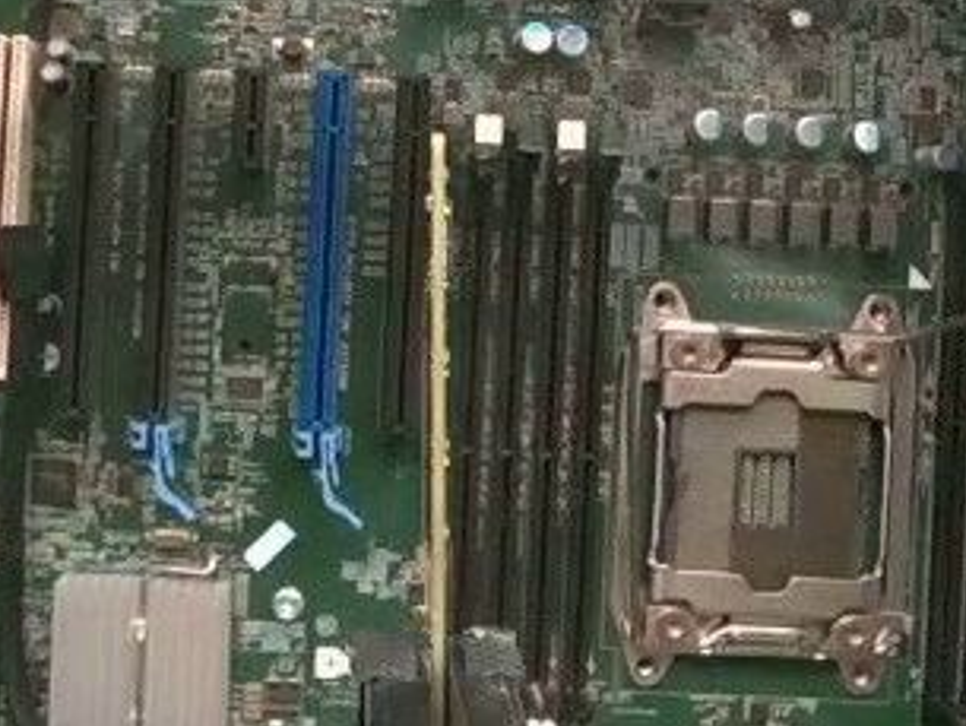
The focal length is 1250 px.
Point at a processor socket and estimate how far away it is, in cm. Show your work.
Location: (764, 480)
Edges: (758, 653), (772, 330)
Size in the image = √((772 - 758)² + (653 - 330)²) = 323 px
Physical size ≈ 8.2 cm
Distance = focal length · physical size / size in the image = 1250 · 8.2 / 323 = 31.7 cm
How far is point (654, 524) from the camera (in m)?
0.316
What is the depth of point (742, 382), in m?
0.317
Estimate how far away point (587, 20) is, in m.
0.325
